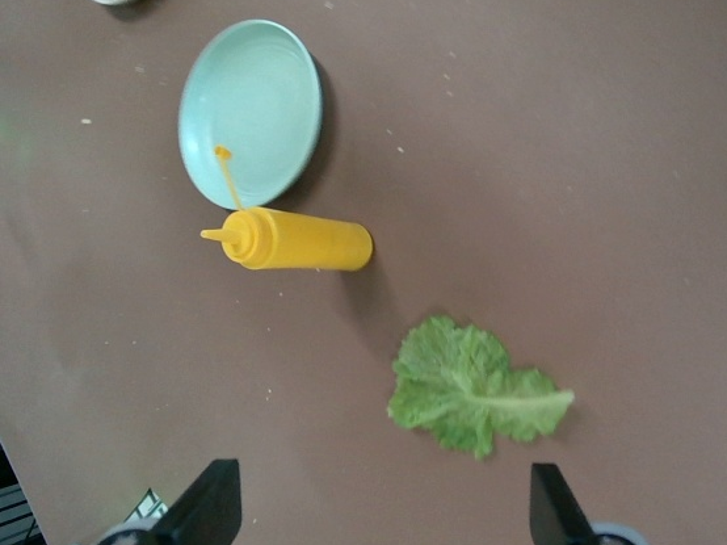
How should the gripper move sideways to get away from the lettuce leaf: to the left or to the right?
Answer: left
Quick check: is the hand left or right of the yellow mustard bottle in the frame?
Answer: right
When the lettuce leaf is moved to the yellow mustard bottle, is the motion up or down in the image?
Answer: up
